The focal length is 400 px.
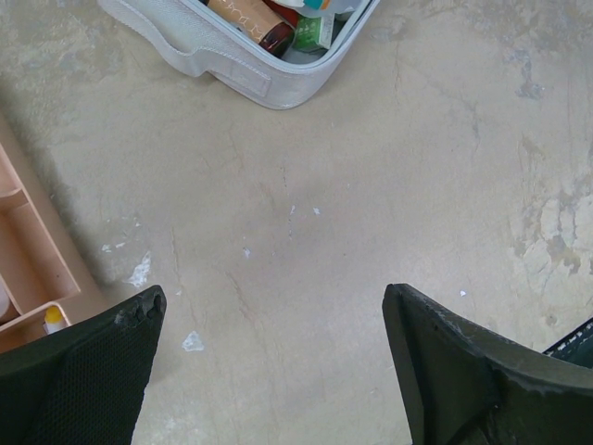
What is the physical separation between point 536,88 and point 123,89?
16.15 inches

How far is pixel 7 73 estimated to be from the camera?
0.31 meters

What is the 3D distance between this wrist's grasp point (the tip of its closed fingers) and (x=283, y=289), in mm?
198

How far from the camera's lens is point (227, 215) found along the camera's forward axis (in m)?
0.34

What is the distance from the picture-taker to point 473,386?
0.284 ft

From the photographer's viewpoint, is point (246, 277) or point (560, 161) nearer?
point (246, 277)

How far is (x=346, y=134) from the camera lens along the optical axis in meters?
0.37

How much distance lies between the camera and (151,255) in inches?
12.68

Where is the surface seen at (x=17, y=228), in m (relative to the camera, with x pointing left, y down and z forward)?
(0.198, 0.004, 0.283)

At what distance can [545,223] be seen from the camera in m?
0.41

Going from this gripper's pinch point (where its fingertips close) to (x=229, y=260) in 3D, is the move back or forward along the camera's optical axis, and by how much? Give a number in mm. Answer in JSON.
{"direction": "forward", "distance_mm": 188}

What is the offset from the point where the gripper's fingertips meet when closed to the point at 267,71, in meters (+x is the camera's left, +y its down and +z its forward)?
(0.015, -0.133, 0.134)

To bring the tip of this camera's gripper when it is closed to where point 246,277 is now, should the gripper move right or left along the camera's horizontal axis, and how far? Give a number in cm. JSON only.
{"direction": "left", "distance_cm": 3.6}

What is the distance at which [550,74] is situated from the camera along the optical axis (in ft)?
1.39

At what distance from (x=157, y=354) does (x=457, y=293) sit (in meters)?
0.28

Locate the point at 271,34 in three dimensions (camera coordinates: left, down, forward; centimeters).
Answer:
(1.9, -14.2, 30.3)

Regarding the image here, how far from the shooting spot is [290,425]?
13.24 inches

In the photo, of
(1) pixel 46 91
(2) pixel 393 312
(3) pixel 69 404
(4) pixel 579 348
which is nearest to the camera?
(3) pixel 69 404

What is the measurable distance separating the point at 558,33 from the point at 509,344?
0.48 m

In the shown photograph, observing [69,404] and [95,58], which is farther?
[95,58]

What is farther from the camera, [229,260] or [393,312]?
[229,260]

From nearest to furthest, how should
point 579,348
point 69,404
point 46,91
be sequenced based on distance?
point 69,404 → point 46,91 → point 579,348

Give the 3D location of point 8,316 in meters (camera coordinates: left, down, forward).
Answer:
(0.184, 0.060, 0.254)

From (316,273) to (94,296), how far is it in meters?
0.18

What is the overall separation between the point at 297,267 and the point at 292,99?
141 millimetres

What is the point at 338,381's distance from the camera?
348 mm

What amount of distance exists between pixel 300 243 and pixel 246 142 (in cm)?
9.9
